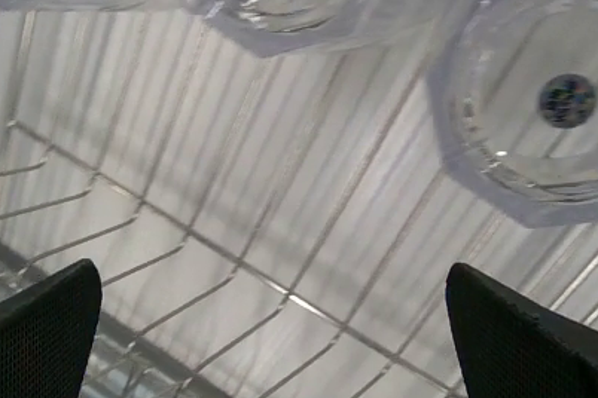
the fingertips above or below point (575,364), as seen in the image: above
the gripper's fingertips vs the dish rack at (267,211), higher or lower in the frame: lower
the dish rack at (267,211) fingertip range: 154mm
